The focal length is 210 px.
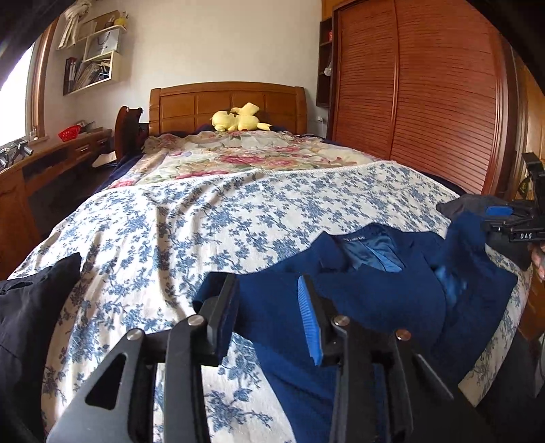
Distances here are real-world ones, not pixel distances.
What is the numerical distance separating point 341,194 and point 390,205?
15.9 centimetres

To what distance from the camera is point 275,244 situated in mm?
381

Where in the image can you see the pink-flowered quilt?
[238, 157]

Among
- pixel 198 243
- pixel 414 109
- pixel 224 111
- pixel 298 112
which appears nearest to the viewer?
pixel 198 243

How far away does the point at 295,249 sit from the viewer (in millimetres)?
367

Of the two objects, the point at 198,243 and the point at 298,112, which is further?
the point at 298,112

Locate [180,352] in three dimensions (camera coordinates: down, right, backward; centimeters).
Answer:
(4.2, -3.0, -5.6)

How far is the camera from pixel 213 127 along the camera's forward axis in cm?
147.8

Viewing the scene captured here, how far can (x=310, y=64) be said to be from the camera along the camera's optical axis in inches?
64.71

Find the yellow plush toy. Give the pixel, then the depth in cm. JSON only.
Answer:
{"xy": [238, 118], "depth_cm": 152.2}

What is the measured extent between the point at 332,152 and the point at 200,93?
1.268m

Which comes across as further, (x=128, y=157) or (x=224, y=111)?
(x=224, y=111)

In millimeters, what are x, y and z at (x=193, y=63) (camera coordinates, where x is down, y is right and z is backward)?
(-1455, -686, -1359)

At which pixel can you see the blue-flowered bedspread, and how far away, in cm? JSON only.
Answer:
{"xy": [204, 218], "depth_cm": 45.2}

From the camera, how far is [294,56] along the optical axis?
1.560m

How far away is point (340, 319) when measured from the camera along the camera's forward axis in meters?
0.076

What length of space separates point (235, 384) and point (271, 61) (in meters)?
2.219

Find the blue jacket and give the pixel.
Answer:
[358,300]

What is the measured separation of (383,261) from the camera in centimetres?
32.1

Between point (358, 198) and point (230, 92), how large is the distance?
62.28 inches

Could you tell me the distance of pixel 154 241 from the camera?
0.337 m
